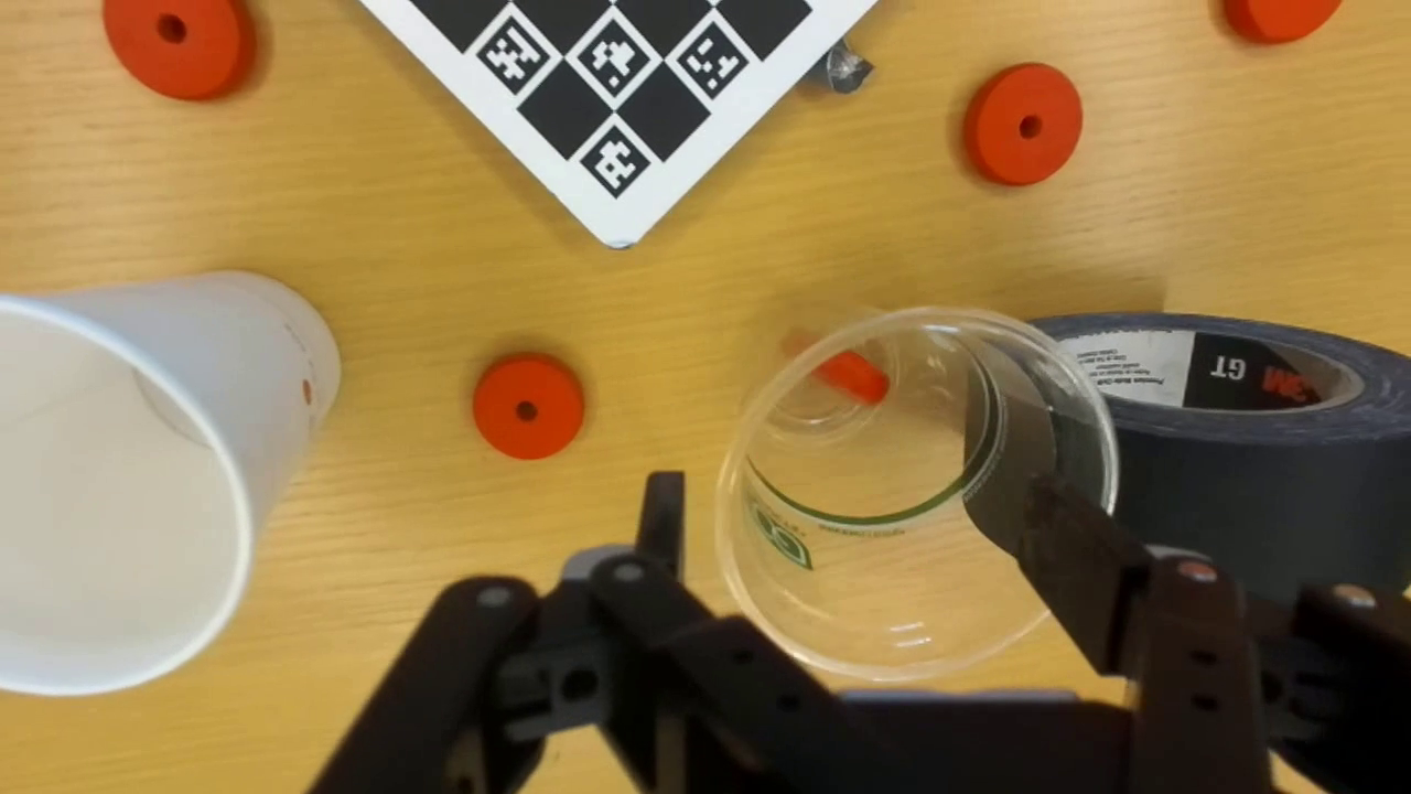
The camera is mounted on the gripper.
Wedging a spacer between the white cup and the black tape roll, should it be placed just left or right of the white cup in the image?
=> Right
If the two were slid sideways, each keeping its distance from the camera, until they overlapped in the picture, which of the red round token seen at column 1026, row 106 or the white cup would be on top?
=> The white cup
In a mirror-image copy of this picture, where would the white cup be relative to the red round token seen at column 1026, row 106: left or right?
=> Right
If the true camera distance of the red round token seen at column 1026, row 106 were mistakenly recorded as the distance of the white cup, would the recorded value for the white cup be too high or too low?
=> Too high
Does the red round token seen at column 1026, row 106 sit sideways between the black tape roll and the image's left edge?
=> Yes
